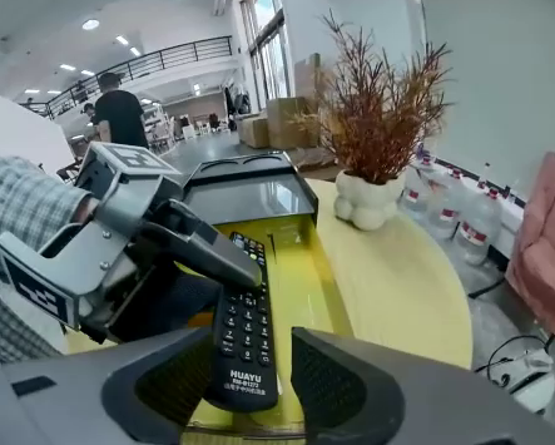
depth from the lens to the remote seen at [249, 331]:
126 millimetres
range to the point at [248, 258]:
171 millimetres
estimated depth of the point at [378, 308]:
189 millimetres
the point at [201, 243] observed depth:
136 millimetres
